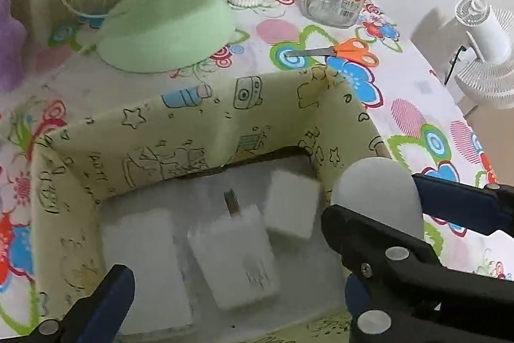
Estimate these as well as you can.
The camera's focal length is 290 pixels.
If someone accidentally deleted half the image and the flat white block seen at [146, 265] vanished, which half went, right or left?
Left

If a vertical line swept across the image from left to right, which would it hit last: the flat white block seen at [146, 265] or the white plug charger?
The white plug charger

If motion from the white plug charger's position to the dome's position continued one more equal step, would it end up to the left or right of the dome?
Right

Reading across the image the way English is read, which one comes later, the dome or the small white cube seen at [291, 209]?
The dome

